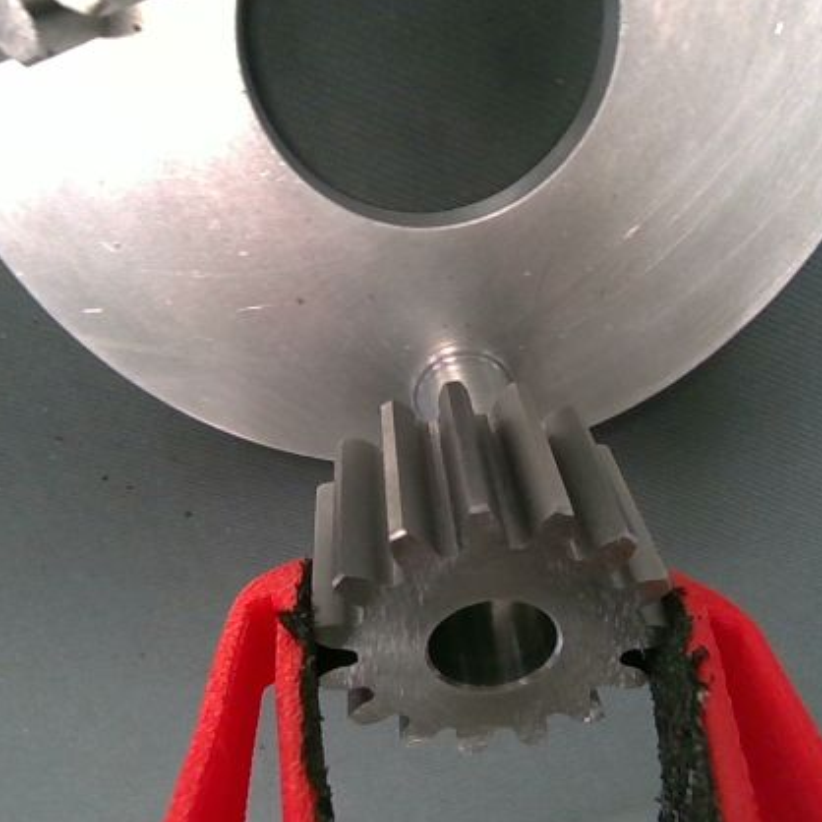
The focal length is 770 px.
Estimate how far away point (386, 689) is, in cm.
8.9
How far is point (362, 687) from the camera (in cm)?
9.1
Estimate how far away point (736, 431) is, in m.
0.144
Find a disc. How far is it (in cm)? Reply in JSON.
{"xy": [272, 303], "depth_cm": 11.5}
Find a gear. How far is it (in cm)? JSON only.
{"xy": [486, 579], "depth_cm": 8.0}
